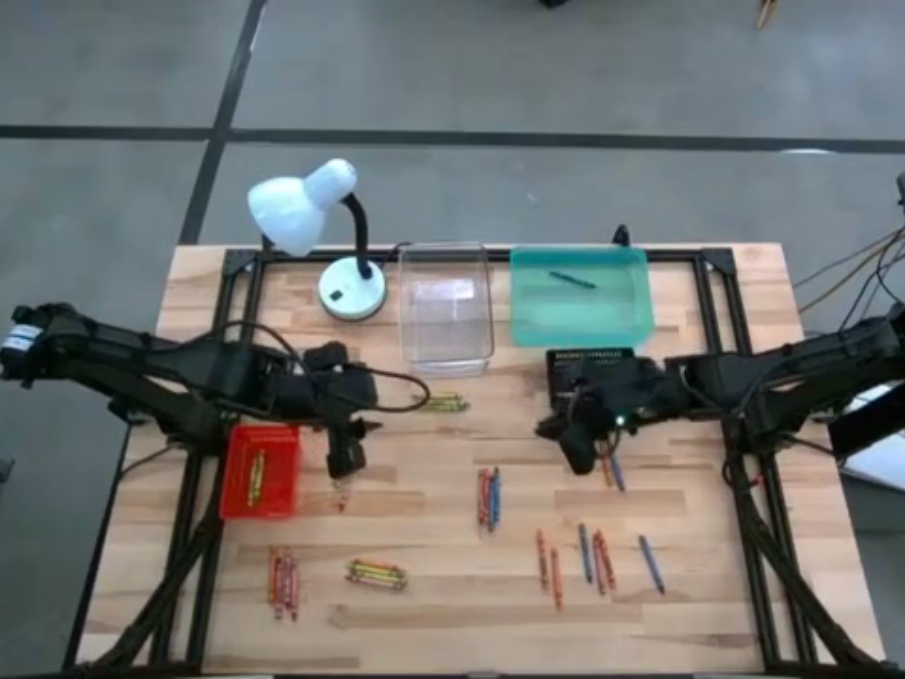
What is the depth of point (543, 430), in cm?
86.2
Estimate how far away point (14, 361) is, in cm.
69.2
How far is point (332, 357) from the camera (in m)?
0.823
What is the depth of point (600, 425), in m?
0.802
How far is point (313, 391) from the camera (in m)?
0.661
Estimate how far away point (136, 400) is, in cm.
82.4
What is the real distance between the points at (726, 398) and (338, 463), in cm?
48.5
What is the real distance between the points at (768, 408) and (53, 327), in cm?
93.6
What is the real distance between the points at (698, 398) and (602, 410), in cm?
12.4
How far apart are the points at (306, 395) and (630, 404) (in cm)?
37.0
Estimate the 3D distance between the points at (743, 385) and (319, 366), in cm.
54.5
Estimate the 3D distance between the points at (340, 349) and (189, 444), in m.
0.293
